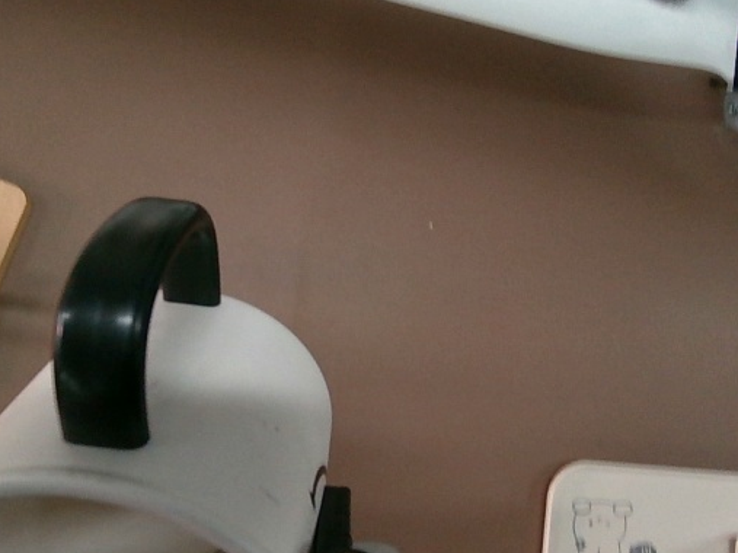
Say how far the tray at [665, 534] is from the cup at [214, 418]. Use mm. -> 536 mm
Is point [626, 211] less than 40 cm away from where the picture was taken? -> No
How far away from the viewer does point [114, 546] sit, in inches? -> 6.2 in
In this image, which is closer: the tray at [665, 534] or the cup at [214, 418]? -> The cup
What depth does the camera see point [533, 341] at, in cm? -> 50.6 cm
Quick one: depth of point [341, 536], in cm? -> 12.9 cm
